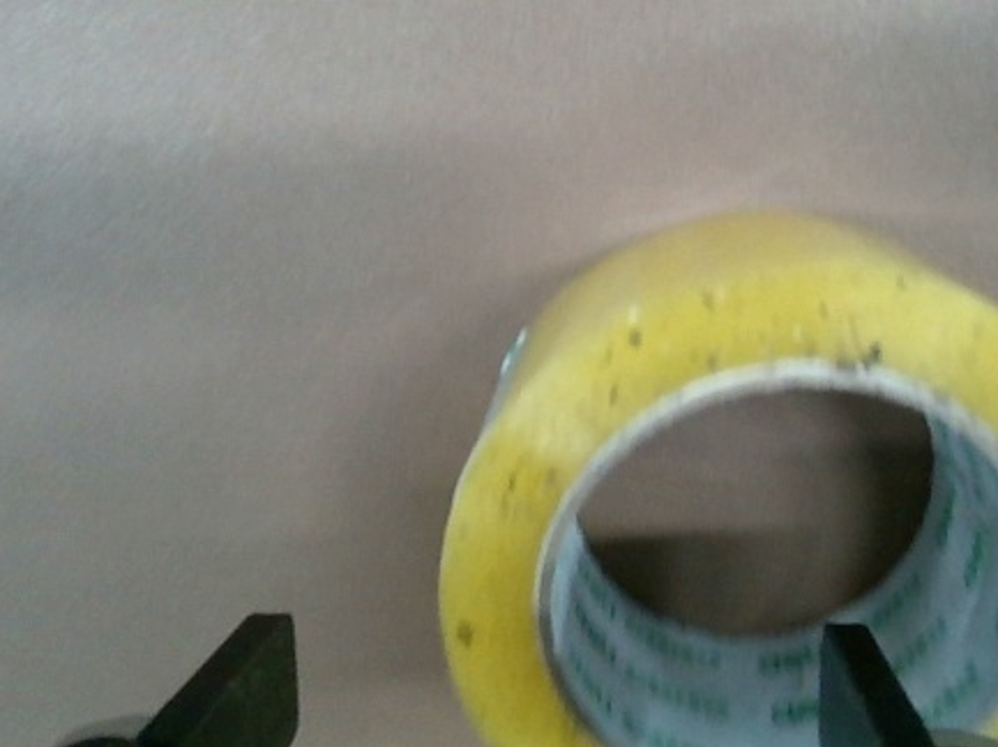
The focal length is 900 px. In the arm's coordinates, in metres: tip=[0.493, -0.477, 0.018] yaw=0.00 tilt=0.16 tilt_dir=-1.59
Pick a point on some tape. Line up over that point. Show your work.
Tape: pixel (662, 736)
Going straight down, the gripper lands at: (559, 670)
Gap right in the picture ≈ 0.018 m
Gap up in the picture ≈ -0.005 m
Picture right, in the arm's axes = (cos(yaw), sin(yaw)) = (cos(0.00), sin(0.00)) = (1.000, 0.000)
Picture up, in the arm's axes = (-sin(yaw), cos(yaw)) = (0.000, 1.000)
Move = gap right * picture right + gap up * picture up = 0.018 * (1.000, 0.000) + (-0.005) * (0.000, 1.000) = (0.018, -0.005) m
Goal = tip + move = (0.493, -0.477) + (0.018, -0.005) = (0.511, -0.482) m
Length of the move = sqrt(0.018^2 + (-0.005)^2) = 0.019 m
Lined up before the move (within 0.02 m)? 0.019 < 0.02, so yes
